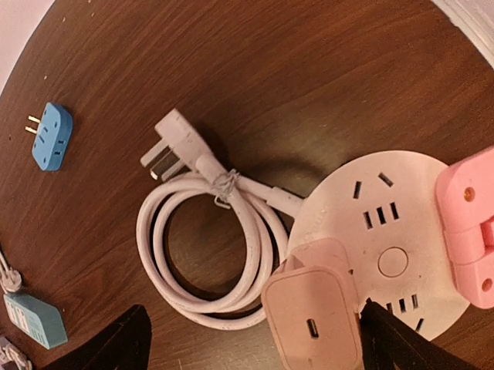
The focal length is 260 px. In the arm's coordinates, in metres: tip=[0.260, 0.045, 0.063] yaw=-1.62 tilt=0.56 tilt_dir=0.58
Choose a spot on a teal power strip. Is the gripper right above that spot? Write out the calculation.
Teal power strip: pixel (49, 327)
Spot straight below the gripper: (289, 278)
Offset right in the picture ≈ -0.273 m
Offset up in the picture ≈ -0.107 m
Picture right, in the arm's axes = (cos(yaw), sin(yaw)) = (cos(-1.62), sin(-1.62)) = (-0.049, -0.999)
Picture up, in the arm's axes = (-sin(yaw), cos(yaw)) = (0.999, -0.049)
Move = offset right · picture right + offset up · picture up = -0.273 · (-0.049, -0.999) + (-0.107) · (0.999, -0.049) = (-0.094, 0.278) m
New position = tip + move = (0.260, 0.045) + (-0.094, 0.278) = (0.166, 0.323) m
Distance to move = √((-0.094)² + 0.278²) = 0.293 m
Lined up (within 0.02 m)? 0.293 ≥ 0.02, so no
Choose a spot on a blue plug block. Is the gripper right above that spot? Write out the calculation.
Blue plug block: pixel (55, 126)
Spot straight below the gripper: (289, 278)
Offset right in the picture ≈ -0.221 m
Offset up in the picture ≈ 0.120 m
Picture right, in the arm's axes = (cos(yaw), sin(yaw)) = (cos(-1.62), sin(-1.62)) = (-0.049, -0.999)
Picture up, in the arm's axes = (-sin(yaw), cos(yaw)) = (0.999, -0.049)
Move = offset right · picture right + offset up · picture up = -0.221 · (-0.049, -0.999) + 0.120 · (0.999, -0.049) = (0.131, 0.215) m
New position = tip + move = (0.260, 0.045) + (0.131, 0.215) = (0.391, 0.260) m
Distance to move = √(0.131² + 0.215²) = 0.252 m
Lined up (within 0.02 m)? 0.252 ≥ 0.02, so no
